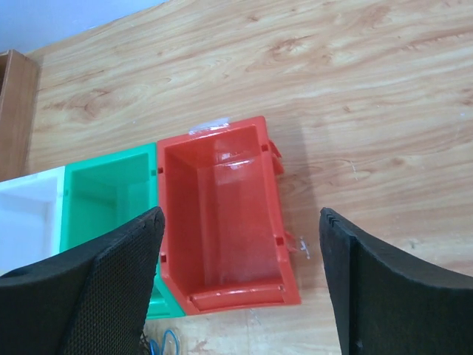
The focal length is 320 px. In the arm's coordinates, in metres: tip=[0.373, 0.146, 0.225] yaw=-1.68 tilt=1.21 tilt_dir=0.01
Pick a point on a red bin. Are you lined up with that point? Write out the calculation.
Red bin: pixel (226, 270)
Going straight down, the gripper lands at: (307, 253)
Gap right in the image: about -0.092 m
Gap up in the image: about -0.016 m
Image right, in the arm's axes = (cos(yaw), sin(yaw)) = (cos(-1.68), sin(-1.68)) = (-0.109, -0.994)
Image up, in the arm's axes = (-sin(yaw), cos(yaw)) = (0.994, -0.109)
Move = gap right * image right + gap up * image up = -0.092 * (-0.109, -0.994) + (-0.016) * (0.994, -0.109) = (-0.006, 0.093) m
New position = tip + move = (0.373, 0.146) + (-0.006, 0.093) = (0.367, 0.239) m
Distance to move = sqrt((-0.006)^2 + 0.093^2) = 0.093 m
Lined up (within 0.02 m)? 0.093 >= 0.02, so no
